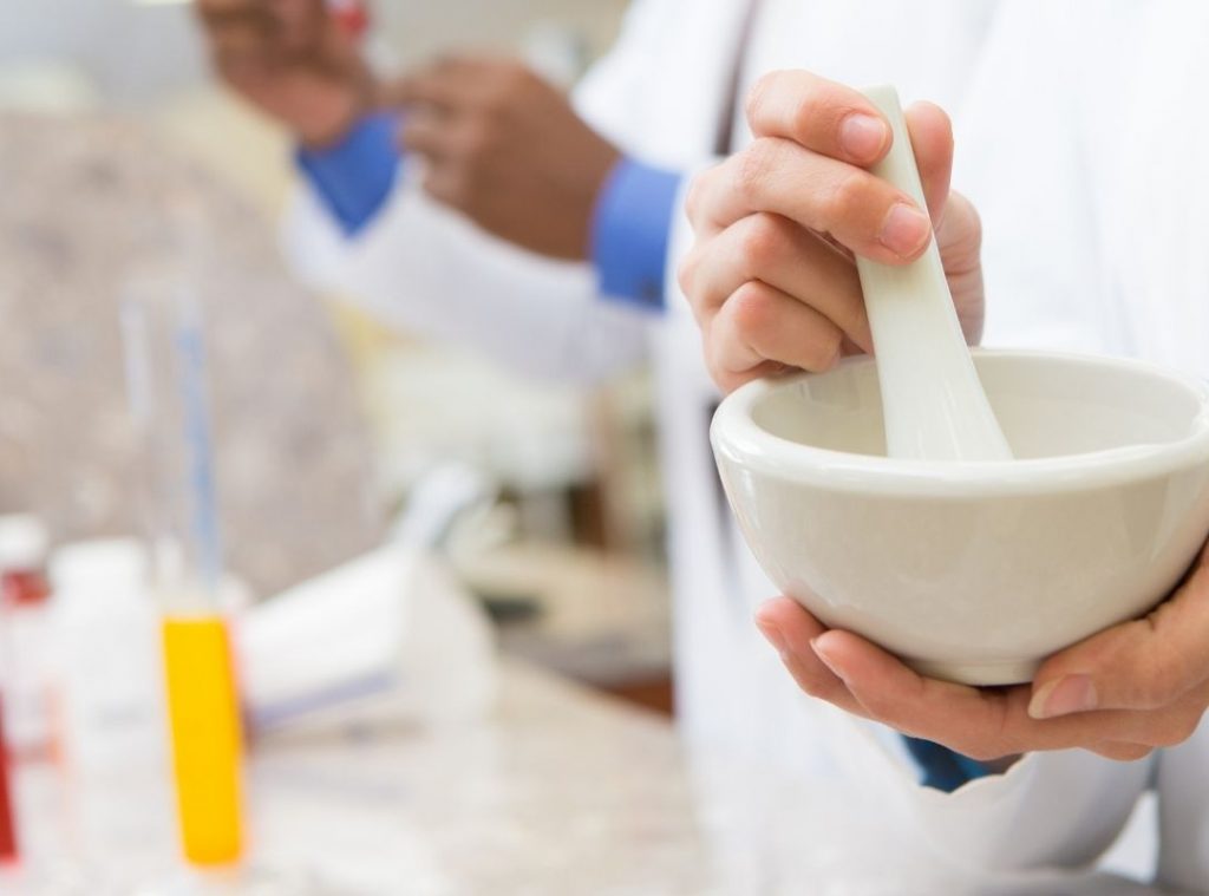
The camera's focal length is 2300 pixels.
Determine whether the test tube seen at (185, 558) or the white plastic bottle seen at (106, 655) is larger by longest dimension.
Answer:
Larger one: the test tube.
Check whether the white plastic bottle seen at (106, 655) measures more than 10 centimetres from side to side. Answer yes or no.
Answer:
No.
Edge to edge, how wide is the test tube seen at (185, 558)? Use centimeters.
Answer:
My estimate is 2.7 centimetres.
camera to the test tube seen at (185, 558) distance pls
Use centimeters.
Answer:
Its depth is about 97.6 centimetres.
Compute the norm of the vector from the test tube seen at (185, 558) to the white plastic bottle seen at (106, 655). Use centimeters.
Answer:
My estimate is 19.6 centimetres.
